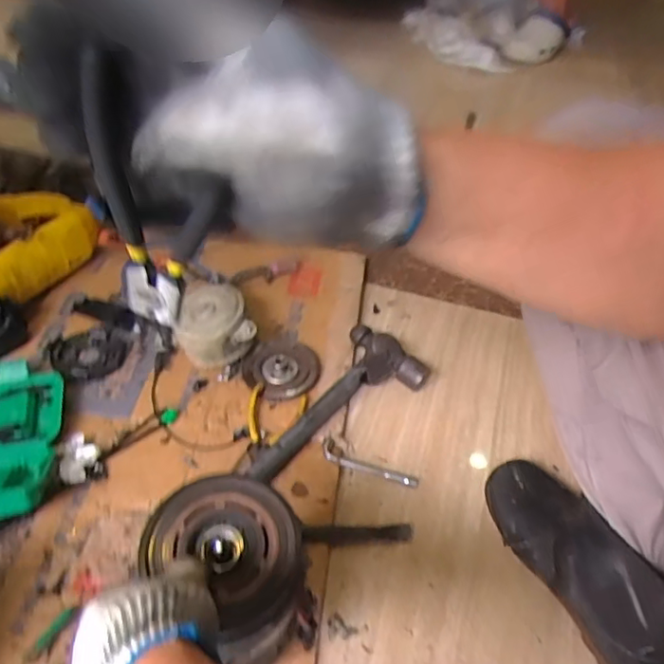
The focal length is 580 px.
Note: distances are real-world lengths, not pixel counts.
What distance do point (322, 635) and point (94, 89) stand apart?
52.4 centimetres

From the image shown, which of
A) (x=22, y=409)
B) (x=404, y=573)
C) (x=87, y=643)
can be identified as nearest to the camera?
(x=87, y=643)

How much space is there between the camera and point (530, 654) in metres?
0.571

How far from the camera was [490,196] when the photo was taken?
0.251 m

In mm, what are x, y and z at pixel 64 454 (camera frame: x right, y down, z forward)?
(-303, 139, 663)

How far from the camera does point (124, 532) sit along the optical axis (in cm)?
62.3

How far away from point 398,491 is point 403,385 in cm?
15.5

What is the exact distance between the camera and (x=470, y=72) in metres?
1.685

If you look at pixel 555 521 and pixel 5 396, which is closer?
pixel 555 521

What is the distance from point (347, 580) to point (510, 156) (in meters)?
0.491

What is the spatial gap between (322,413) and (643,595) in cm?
37.9

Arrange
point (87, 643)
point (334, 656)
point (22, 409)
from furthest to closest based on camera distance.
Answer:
point (22, 409) → point (334, 656) → point (87, 643)

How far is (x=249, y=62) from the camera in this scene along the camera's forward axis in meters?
0.203

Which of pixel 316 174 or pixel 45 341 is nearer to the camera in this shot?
pixel 316 174

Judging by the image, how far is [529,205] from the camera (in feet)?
0.842

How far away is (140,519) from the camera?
2.088 ft

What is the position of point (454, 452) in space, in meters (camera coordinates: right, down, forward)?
(0.154, 0.152, 0.733)

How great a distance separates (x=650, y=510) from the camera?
47.0 cm

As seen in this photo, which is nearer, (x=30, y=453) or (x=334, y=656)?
(x=334, y=656)

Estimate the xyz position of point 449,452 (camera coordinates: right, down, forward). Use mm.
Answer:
(147, 151, 731)

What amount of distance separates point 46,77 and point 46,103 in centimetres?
1.2

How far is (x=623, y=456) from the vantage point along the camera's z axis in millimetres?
465

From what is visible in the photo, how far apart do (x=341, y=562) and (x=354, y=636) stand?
74 mm
